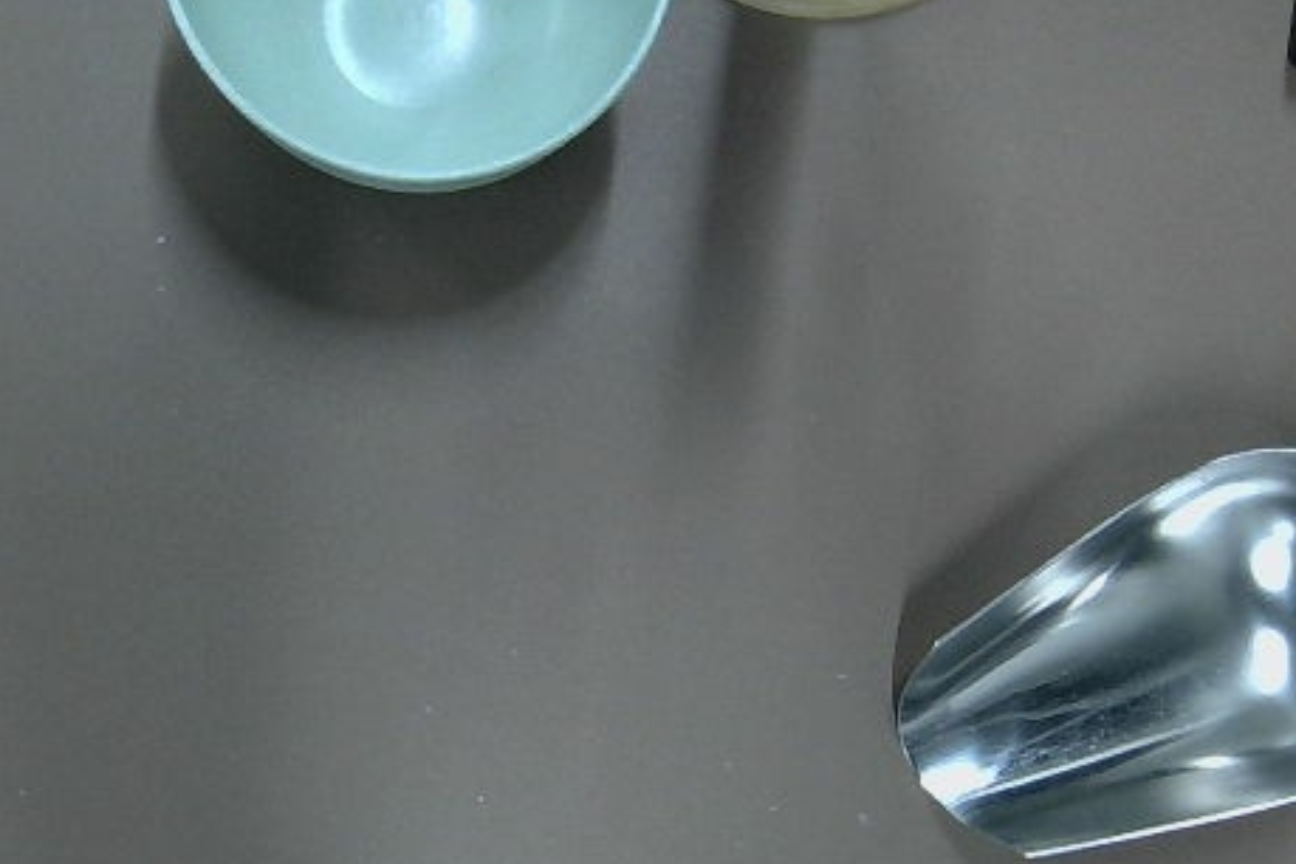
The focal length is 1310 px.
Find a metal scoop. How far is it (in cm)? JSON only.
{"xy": [1150, 667], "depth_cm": 37.9}
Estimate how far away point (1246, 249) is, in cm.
40.3
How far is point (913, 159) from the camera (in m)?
0.40
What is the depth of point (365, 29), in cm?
38.1
